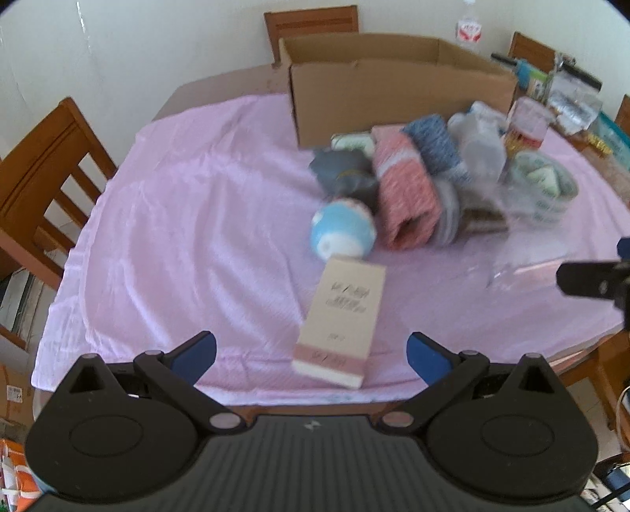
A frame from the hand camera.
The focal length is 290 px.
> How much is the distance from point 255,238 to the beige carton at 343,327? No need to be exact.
roughly 12 cm
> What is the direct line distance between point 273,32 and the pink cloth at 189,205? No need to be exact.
roughly 104 cm
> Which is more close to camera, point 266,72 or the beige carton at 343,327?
the beige carton at 343,327
